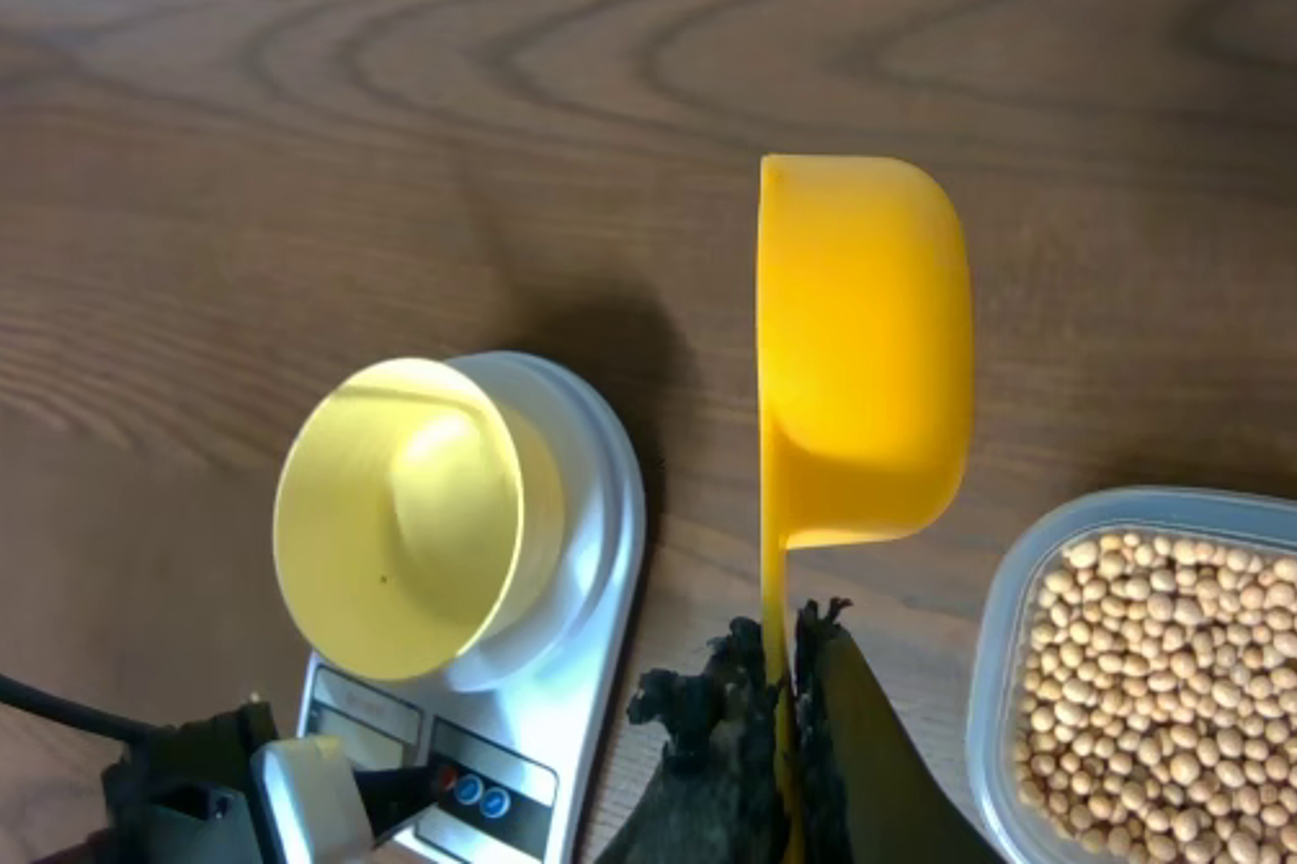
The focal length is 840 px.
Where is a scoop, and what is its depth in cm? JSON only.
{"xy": [862, 269], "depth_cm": 10.0}
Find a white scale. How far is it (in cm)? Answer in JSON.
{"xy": [501, 718], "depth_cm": 34.9}
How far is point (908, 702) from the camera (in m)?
0.314
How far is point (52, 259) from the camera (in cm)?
55.1
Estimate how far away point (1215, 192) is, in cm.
30.6
